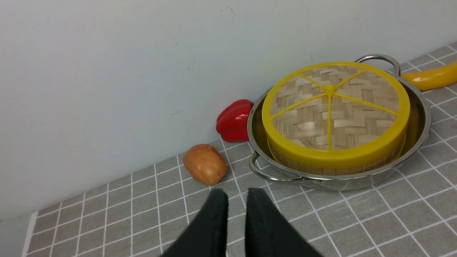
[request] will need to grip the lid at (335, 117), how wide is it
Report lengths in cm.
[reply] 21.1
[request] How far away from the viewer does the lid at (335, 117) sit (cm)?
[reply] 46.7
